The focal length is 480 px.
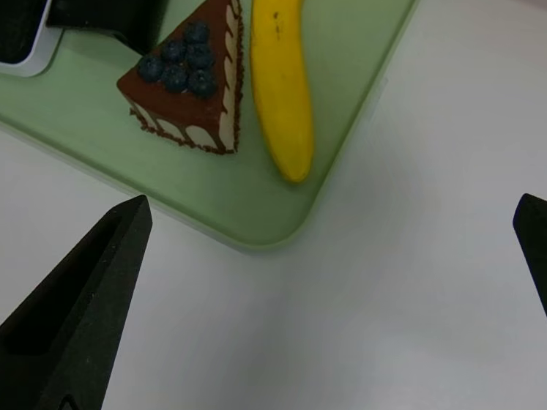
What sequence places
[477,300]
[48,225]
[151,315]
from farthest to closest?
[48,225], [151,315], [477,300]

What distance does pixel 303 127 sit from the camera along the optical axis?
0.28 meters

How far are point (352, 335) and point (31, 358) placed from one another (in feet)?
0.77

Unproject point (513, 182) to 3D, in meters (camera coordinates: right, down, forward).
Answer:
(0.148, -0.014, 0.288)

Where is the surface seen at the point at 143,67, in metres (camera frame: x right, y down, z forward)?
(-0.073, -0.077, 0.275)

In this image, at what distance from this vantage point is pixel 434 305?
280mm

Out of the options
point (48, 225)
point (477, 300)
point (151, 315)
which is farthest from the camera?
point (48, 225)

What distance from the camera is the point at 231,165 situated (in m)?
0.31

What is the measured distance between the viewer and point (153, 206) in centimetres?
31.4

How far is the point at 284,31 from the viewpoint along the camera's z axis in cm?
28.4

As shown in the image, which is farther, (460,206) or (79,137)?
(79,137)

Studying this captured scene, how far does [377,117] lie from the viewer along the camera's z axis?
30.8 centimetres

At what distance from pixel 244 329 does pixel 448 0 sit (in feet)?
0.83

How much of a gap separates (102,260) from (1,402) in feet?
0.12

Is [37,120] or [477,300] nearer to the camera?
[477,300]

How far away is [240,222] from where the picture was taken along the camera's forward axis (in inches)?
11.93

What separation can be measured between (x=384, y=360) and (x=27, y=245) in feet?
0.80

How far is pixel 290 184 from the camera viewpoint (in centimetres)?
30.4

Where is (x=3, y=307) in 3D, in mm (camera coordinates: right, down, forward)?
(-178, 68, 314)

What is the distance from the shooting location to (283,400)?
0.917ft

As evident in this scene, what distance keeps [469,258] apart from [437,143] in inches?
2.94

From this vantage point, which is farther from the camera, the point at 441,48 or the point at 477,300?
the point at 441,48

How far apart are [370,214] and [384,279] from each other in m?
0.04
